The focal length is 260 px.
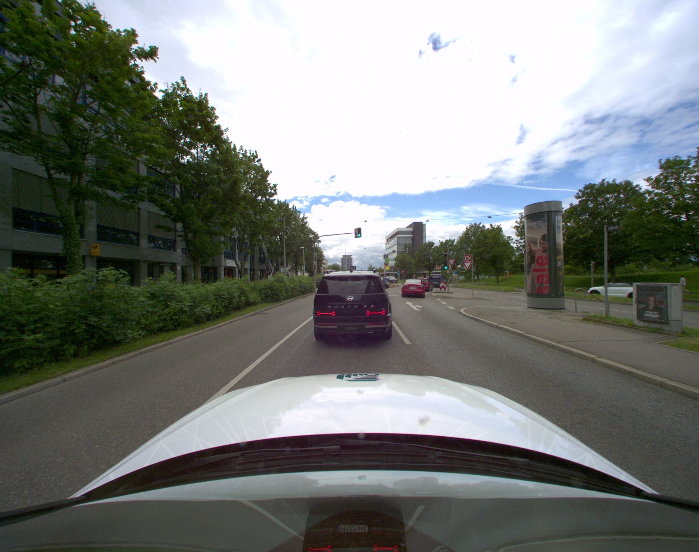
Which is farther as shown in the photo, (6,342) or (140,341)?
(140,341)

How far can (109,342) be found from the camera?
20.0 ft

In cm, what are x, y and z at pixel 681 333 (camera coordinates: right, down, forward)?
(733, 132, 586)

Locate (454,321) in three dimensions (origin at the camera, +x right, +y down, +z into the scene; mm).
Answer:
(3397, 1561, 8837)

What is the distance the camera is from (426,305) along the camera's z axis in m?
14.1

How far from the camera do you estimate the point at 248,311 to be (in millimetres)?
12287

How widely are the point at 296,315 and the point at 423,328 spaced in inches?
220

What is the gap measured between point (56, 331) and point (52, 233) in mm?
13664

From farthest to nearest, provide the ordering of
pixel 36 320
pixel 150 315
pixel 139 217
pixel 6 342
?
pixel 139 217
pixel 150 315
pixel 36 320
pixel 6 342

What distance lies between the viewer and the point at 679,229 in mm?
20869

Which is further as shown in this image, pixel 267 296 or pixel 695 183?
pixel 695 183

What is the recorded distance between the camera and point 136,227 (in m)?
18.6

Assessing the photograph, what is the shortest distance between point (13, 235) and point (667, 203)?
40685mm

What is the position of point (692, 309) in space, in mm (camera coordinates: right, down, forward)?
(19516, 2016, 15097)

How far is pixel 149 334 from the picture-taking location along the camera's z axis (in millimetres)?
7266

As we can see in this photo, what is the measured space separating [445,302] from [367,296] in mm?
12109

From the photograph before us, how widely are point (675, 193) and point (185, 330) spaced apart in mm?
32627

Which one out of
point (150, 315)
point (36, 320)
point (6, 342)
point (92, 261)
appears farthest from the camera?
point (92, 261)

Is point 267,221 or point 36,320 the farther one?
point 267,221

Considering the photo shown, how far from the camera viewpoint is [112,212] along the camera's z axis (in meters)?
16.6

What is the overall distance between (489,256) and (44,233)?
45736 mm

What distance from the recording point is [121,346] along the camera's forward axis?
6.13 metres

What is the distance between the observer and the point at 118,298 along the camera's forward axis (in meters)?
6.13
